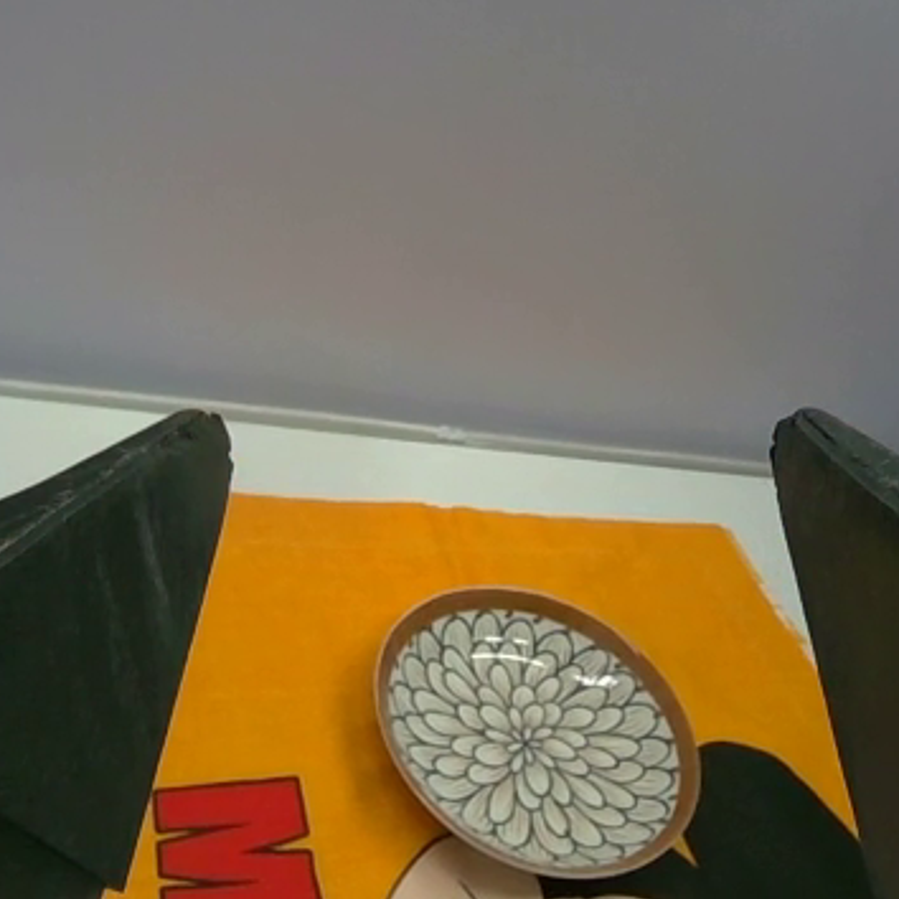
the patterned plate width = 8.0 inches
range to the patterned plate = 24.2 inches
